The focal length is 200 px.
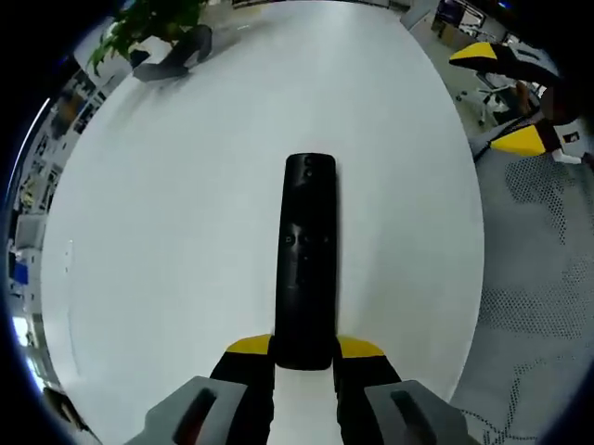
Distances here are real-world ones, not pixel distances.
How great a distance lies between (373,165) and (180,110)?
253mm

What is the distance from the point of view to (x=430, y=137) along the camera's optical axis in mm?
155

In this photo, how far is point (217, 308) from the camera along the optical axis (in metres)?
0.13

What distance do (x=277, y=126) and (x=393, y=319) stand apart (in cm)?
19.0

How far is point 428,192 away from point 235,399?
184mm

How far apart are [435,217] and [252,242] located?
0.481 feet

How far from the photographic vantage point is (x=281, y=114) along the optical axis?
0.16 meters

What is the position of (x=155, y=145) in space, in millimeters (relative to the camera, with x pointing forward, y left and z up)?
(169, 190, 116)

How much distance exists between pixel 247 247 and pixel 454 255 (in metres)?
0.17

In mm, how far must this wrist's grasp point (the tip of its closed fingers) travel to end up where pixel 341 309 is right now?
25

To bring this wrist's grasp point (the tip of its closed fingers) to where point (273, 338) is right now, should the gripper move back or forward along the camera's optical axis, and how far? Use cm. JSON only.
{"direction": "back", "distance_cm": 2.5}

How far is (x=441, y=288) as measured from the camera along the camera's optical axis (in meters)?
0.12

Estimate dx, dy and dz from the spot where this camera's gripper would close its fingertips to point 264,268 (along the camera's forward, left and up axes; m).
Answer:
(0.009, 0.028, 0.029)

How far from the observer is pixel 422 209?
0.14 m

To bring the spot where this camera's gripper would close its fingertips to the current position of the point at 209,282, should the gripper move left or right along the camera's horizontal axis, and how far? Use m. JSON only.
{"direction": "left", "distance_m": 0.072}

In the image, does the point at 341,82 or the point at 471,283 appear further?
the point at 341,82

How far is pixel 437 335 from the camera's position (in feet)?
0.38

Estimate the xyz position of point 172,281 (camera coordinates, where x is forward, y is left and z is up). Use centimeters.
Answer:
(13.3, 11.3, -3.6)

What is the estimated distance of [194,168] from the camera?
0.15 m

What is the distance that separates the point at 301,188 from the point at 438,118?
0.20 m

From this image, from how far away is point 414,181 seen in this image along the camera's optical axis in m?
0.14

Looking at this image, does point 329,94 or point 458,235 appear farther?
point 329,94

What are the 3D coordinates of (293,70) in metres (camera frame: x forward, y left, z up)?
(0.184, 0.018, 0.216)

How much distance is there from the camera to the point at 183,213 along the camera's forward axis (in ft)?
0.48
